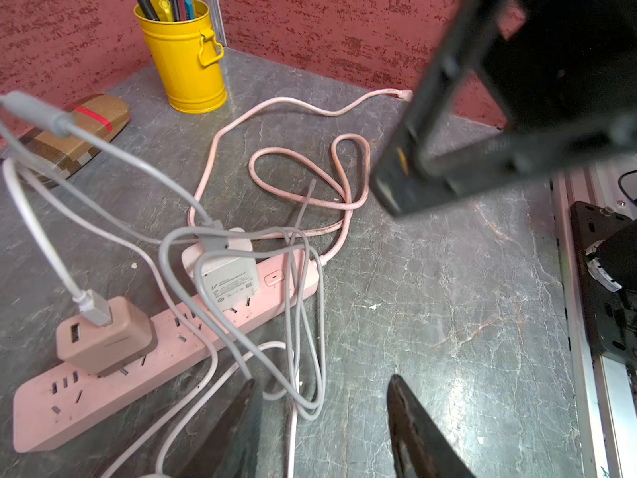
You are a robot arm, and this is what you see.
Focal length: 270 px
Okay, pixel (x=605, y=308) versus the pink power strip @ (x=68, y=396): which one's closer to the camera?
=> the pink power strip @ (x=68, y=396)
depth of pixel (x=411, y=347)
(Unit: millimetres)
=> 247mm
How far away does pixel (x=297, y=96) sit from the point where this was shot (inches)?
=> 18.8in
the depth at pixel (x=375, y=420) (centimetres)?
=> 21.5cm
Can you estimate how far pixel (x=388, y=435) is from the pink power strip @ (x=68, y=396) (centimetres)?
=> 23.4cm
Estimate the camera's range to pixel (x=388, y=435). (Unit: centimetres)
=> 21.0cm
